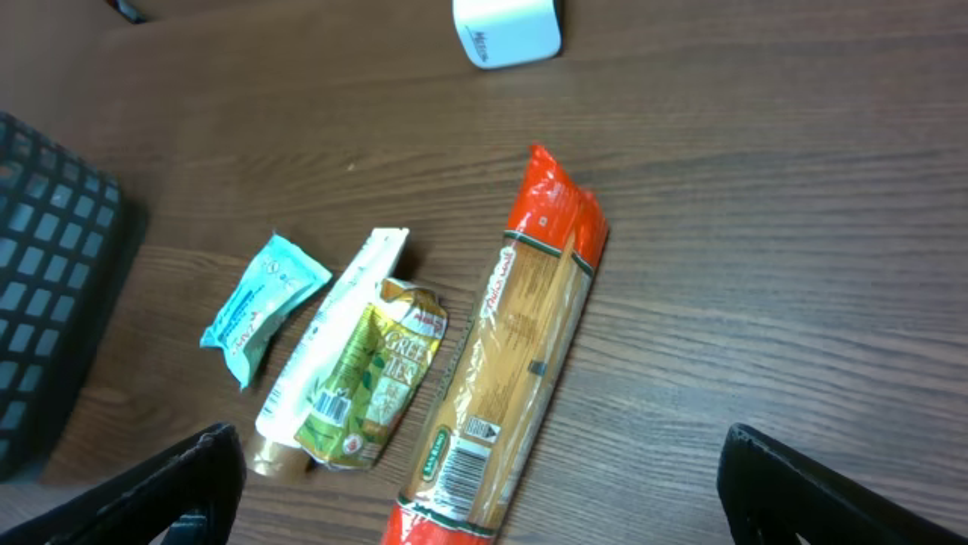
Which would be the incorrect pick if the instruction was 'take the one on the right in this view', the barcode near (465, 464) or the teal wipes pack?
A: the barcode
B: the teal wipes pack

B

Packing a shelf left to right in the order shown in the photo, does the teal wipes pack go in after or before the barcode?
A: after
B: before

B

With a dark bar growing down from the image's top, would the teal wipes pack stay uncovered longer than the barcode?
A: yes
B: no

B

